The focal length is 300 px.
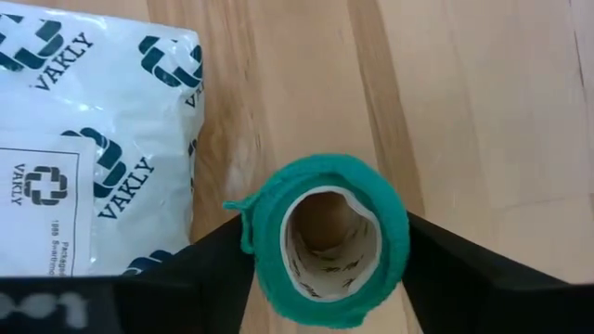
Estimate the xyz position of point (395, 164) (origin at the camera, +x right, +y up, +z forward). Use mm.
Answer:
(42, 2, 130)

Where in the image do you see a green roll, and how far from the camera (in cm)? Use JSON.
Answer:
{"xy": [324, 242], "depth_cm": 13.0}

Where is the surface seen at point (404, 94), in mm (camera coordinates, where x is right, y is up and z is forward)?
(46, 33, 130)

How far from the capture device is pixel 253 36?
0.134 m

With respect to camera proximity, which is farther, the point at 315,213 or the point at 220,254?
the point at 315,213

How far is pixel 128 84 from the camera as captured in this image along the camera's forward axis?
3.84 inches

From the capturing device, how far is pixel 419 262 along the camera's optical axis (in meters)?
0.084

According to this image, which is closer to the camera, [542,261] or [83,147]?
[83,147]

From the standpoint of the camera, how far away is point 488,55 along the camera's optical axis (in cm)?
12.8

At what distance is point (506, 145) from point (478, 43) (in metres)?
0.045

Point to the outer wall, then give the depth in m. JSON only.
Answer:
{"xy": [255, 231], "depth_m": 0.083}

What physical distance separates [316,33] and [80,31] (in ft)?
0.288

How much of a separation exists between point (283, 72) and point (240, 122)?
1.14 inches

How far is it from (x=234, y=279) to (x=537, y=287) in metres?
0.065

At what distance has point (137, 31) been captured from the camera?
0.099 m

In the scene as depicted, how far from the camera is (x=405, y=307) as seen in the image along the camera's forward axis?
0.130 meters

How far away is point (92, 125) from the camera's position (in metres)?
0.095

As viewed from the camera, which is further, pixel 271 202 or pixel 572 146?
pixel 572 146

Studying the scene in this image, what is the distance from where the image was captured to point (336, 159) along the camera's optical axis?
78mm
